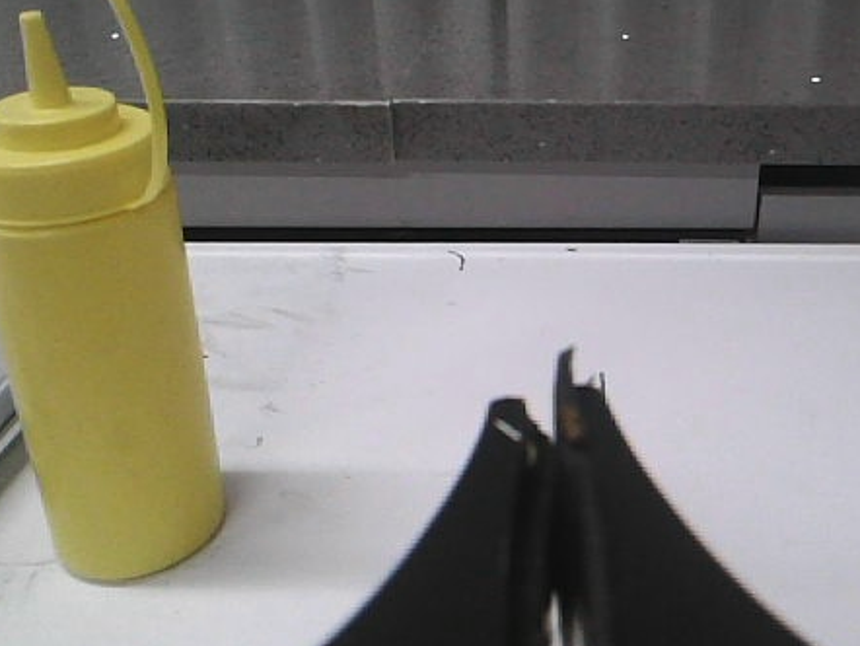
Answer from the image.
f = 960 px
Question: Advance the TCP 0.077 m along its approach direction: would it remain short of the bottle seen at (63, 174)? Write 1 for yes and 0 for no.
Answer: 1

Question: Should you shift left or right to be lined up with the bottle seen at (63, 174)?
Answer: left

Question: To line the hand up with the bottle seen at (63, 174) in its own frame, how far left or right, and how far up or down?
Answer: 0.146 m to the left; 0.023 m down

